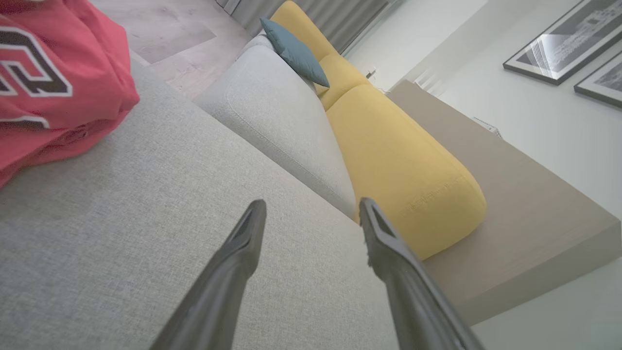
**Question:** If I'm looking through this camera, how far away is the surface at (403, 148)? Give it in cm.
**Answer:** About 88.8 centimetres.

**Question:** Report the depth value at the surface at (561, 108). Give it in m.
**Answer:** About 1.110 metres.

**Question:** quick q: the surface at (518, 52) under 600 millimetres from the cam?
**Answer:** Nope.

